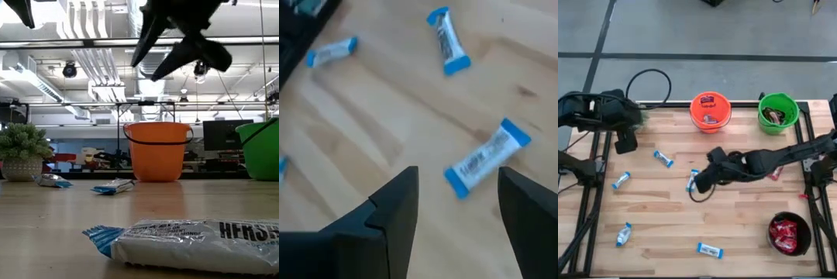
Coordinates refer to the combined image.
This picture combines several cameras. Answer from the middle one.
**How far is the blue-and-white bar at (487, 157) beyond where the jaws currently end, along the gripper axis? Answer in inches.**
about 6 inches

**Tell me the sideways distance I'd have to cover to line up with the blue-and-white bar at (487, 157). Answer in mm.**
right 38 millimetres

